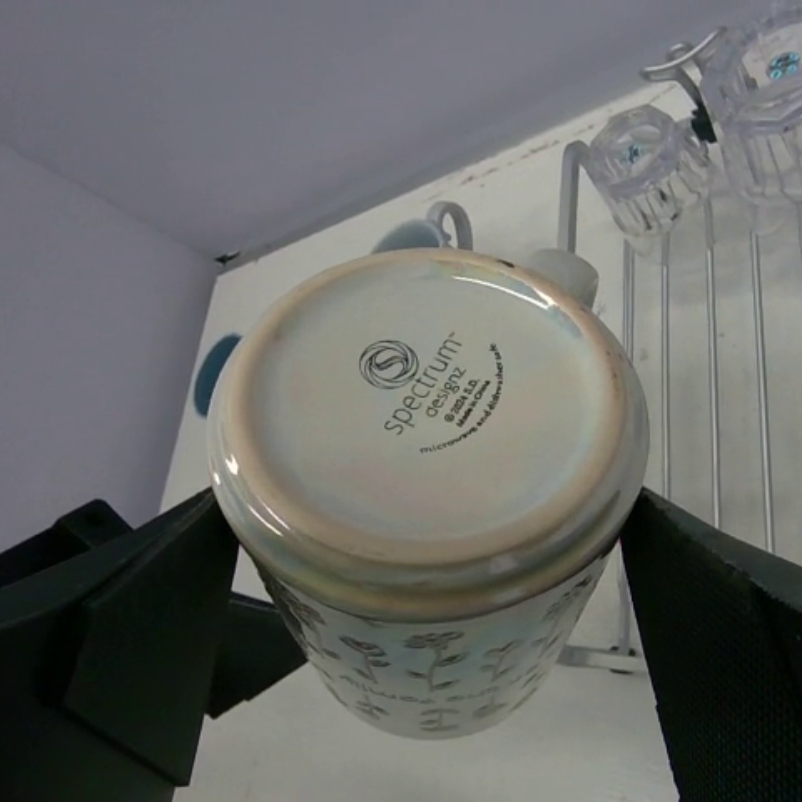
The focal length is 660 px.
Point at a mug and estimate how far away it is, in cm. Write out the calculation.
Pixel: (423, 420)
Opposite edges: (263, 582), (631, 368)
Apparent span = √((631 - 263)² + (582 - 368)²) = 426 px
Real span ≈ 8.0 cm
Depth = focal length × real span / apparent span = 660 × 8.0 / 426 = 12.4 cm
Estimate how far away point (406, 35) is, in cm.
52.6
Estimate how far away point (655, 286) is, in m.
0.435
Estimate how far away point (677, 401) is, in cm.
40.0
